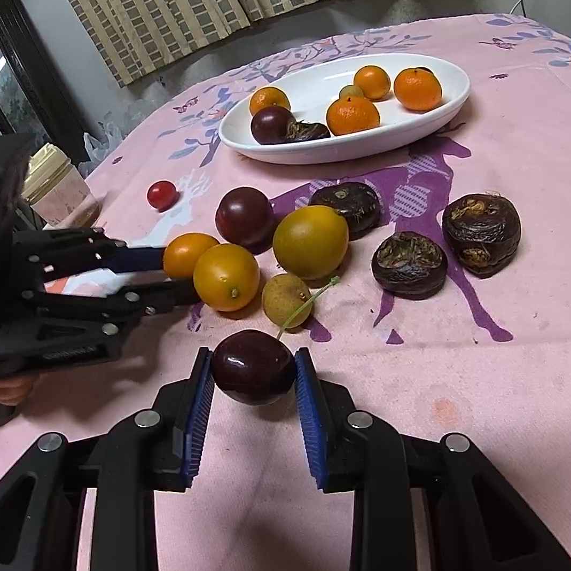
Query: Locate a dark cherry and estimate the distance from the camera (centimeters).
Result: 253,368, 10.8 cm
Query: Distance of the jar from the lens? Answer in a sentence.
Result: The photo places the jar at a depth of 35.4 cm.
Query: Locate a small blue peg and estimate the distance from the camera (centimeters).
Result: I can't spot any small blue peg.
